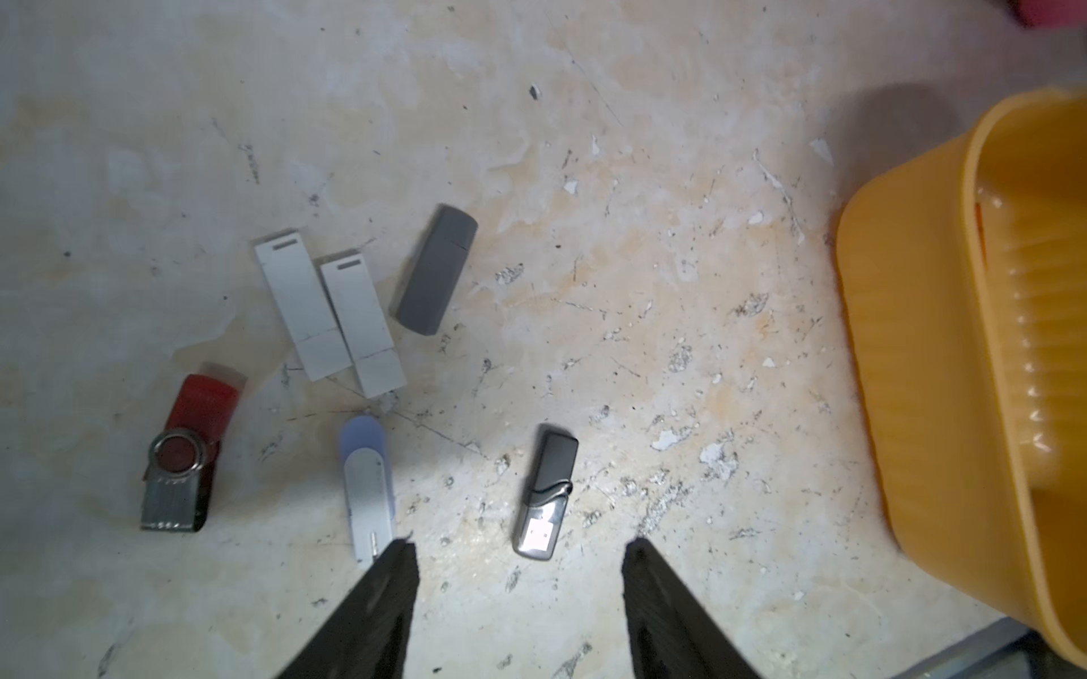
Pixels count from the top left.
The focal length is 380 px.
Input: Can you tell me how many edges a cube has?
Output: A cube has twelve edges.
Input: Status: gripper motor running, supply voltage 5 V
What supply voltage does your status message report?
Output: The reported supply voltage is 5 V.
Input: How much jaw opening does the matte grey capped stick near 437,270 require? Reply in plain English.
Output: To fit around the matte grey capped stick near 437,270, the fingers should spread 19 millimeters.
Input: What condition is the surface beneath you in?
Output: Worn, scratched and chipped
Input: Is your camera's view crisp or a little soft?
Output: A little soft
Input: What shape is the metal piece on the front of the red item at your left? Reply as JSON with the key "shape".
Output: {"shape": "ring"}
